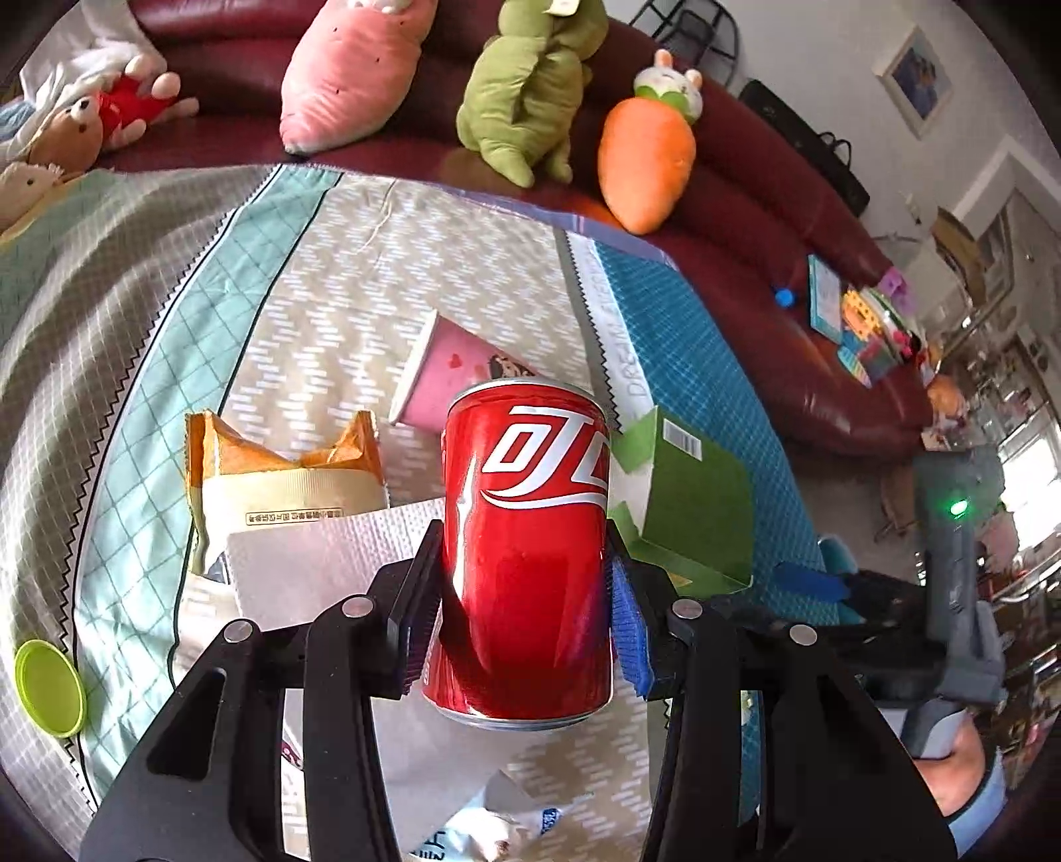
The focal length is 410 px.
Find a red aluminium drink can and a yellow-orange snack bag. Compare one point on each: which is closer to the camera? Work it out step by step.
Red aluminium drink can: at (521, 654), depth ≈ 8.5 cm
Yellow-orange snack bag: at (241, 486), depth ≈ 14.4 cm
Depths: 8.5 < 14.4
Closer: red aluminium drink can
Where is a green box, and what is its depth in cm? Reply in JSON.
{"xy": [680, 495], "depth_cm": 22.8}
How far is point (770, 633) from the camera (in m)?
0.07
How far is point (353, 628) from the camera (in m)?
0.07
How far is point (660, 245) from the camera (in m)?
0.80
